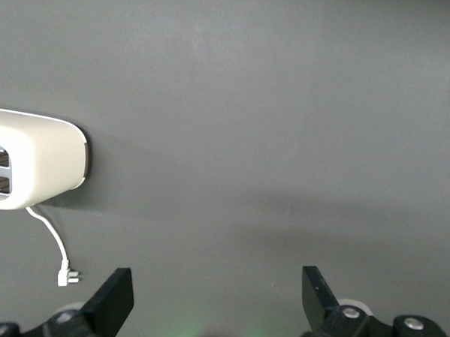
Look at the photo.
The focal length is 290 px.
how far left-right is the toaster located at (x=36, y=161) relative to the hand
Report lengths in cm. left by 29.2
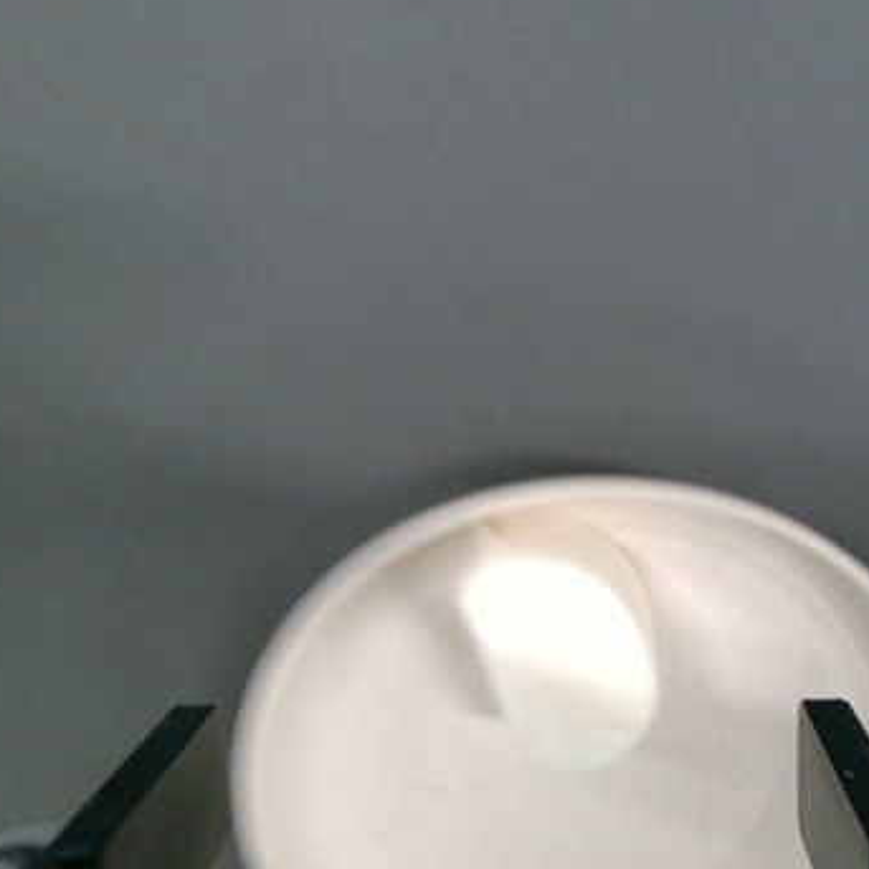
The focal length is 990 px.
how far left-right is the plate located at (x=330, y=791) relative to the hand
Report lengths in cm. left by 6.2
